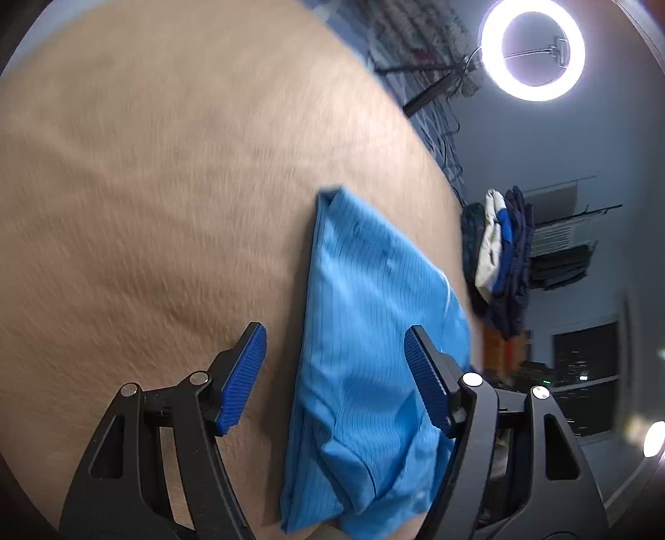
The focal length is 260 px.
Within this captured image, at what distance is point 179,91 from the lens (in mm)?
104

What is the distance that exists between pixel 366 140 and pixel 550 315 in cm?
408.2

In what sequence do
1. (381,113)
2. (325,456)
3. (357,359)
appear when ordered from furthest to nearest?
(381,113) → (357,359) → (325,456)

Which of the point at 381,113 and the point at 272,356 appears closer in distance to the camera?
the point at 272,356

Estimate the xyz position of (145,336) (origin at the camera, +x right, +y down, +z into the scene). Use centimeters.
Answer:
(-7.7, 3.0, 8.3)

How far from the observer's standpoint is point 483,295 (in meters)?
0.523

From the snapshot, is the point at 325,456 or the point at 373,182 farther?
the point at 373,182

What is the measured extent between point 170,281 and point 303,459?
0.391 feet

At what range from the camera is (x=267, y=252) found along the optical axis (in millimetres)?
142

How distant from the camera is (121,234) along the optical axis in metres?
0.081

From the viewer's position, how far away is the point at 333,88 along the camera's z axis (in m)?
0.238

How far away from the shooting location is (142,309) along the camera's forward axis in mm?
84

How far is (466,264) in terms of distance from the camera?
56.0 centimetres

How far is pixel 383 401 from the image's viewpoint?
16.4cm

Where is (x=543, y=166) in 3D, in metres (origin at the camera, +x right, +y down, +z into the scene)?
(1.886, -0.874, 1.595)

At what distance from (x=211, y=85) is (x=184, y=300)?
0.133 meters

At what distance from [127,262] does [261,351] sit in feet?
0.232

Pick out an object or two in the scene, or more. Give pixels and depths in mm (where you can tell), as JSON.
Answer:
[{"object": "wide tan blanket", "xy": [146, 187], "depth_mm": 91}, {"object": "ring light", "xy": [533, 50]}, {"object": "blue garment", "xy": [366, 332], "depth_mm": 166}]
